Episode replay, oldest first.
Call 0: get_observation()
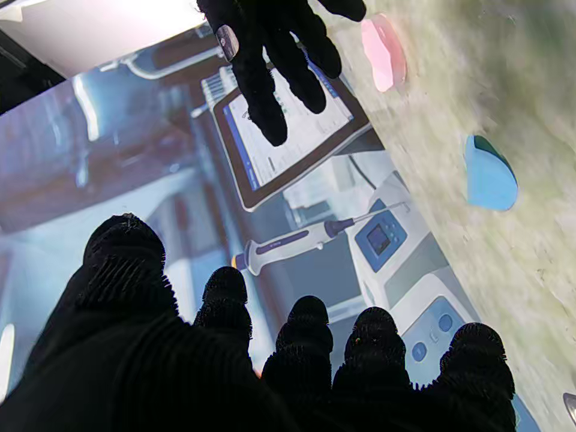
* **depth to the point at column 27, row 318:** 82.5cm
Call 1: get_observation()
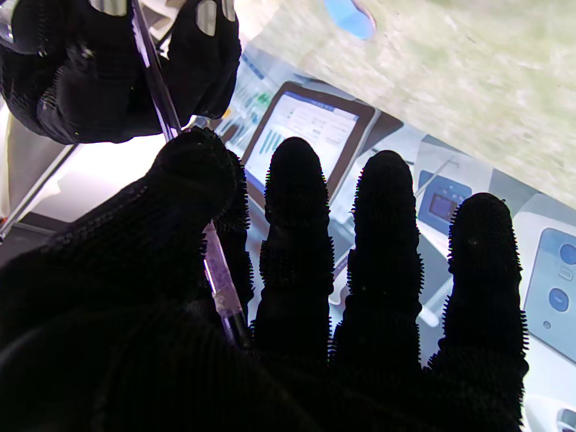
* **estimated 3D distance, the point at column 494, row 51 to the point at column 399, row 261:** 29.2cm
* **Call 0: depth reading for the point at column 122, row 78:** 109.5cm
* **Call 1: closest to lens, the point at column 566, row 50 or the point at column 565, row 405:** the point at column 566, row 50
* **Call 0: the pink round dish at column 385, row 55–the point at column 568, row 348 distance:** 35.6cm
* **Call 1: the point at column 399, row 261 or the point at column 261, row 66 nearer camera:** the point at column 399, row 261
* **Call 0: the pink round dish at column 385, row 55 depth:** 38.7cm
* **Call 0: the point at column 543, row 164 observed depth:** 22.3cm
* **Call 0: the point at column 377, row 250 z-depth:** 68.8cm
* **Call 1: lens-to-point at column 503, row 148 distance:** 45.1cm
